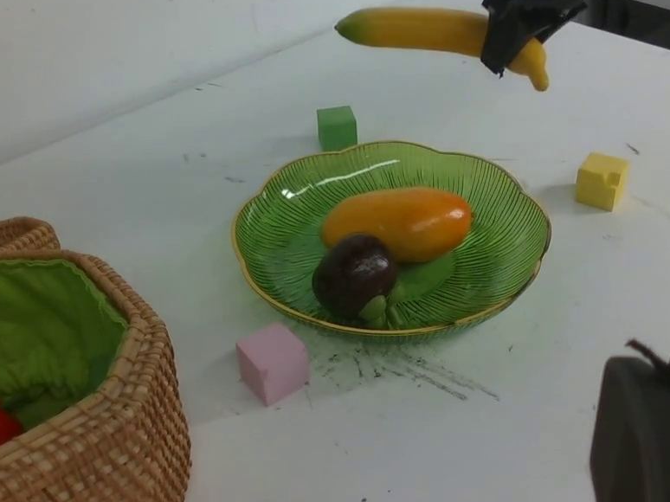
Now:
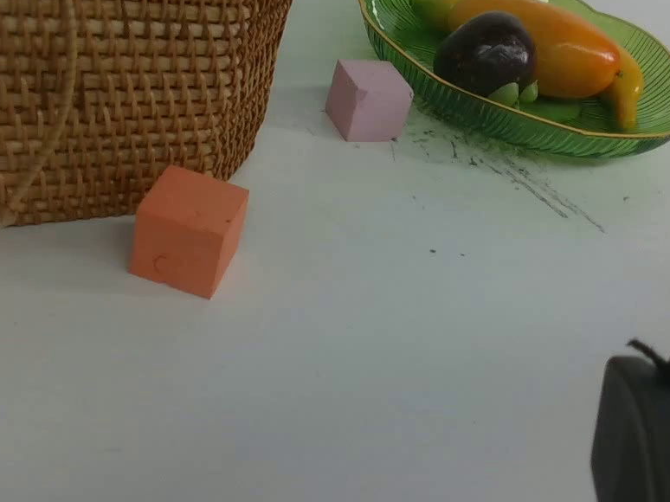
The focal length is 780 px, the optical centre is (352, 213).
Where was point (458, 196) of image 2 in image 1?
[371, 419]
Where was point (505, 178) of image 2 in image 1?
[407, 377]
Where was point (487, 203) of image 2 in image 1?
[397, 415]
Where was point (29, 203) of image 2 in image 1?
out of view
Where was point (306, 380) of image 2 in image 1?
out of view
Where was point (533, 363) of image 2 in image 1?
out of view
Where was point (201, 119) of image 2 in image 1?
out of view
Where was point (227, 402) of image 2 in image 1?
out of view
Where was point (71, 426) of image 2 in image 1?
out of view
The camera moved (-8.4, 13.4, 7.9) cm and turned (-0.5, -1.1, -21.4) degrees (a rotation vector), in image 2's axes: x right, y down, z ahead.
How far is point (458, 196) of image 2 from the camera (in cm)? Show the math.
In image 1: (371, 419)
Lens distortion: small
With the camera's turn undone = (371, 419) rotated by (0.5, 1.1, 21.4) degrees = (311, 407)
Shift in y = 407 - 196 = 211 px
Pixels from centre = 407 - 213 = 194 px
Depth = (focal length × move down - pixels from centre × move ahead) / shift = (780 × 13.4 - 194 × 7.9) / 211 = (10452 - 1532.6) / 211 = 8919.4 / 211 = 42.3 cm
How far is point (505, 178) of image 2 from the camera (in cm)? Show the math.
In image 1: (407, 377)
Lens distortion: small
With the camera's turn undone = (407, 377) rotated by (0.5, 1.1, 21.4) degrees = (359, 382)
Shift in y = 382 - 178 = 204 px
Pixels from centre = 382 - 213 = 169 px
Depth = (focal length × move down - pixels from centre × move ahead) / shift = (780 × 13.4 - 169 × 7.9) / 204 = (10452 - 1335.1) / 204 = 9116.9 / 204 = 44.7 cm
